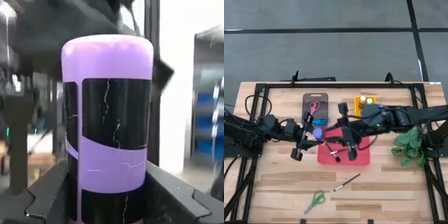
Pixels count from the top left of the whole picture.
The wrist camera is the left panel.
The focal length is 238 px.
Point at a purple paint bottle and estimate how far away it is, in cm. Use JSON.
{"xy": [105, 139], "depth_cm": 7.9}
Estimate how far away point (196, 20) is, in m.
3.65
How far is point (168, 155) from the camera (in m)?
4.20
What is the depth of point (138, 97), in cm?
7.8
